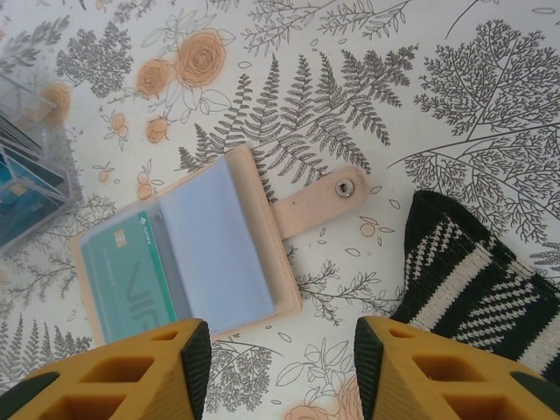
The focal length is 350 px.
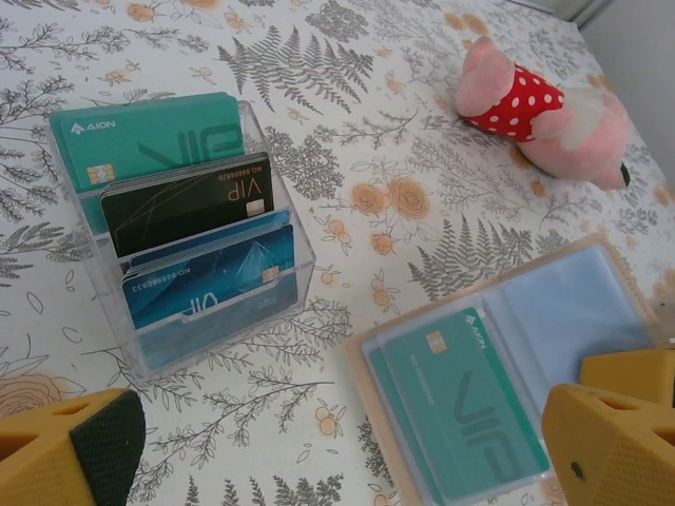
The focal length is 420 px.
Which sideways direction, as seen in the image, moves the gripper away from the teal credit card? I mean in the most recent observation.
left
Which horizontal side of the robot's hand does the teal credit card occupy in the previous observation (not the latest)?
left
